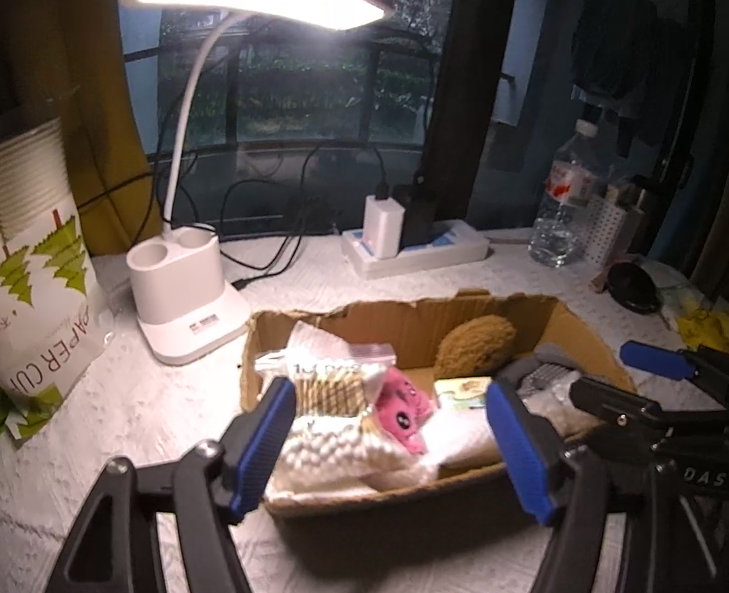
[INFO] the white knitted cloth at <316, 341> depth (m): 0.218
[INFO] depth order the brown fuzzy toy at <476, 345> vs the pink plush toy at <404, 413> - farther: brown fuzzy toy
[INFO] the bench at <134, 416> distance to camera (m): 0.198
